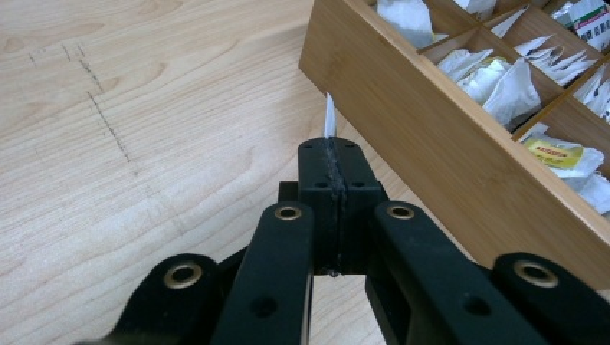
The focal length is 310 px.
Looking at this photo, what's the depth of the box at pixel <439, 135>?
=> 18.0 centimetres
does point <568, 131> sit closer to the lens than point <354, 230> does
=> no
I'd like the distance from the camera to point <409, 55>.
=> 17.5 centimetres
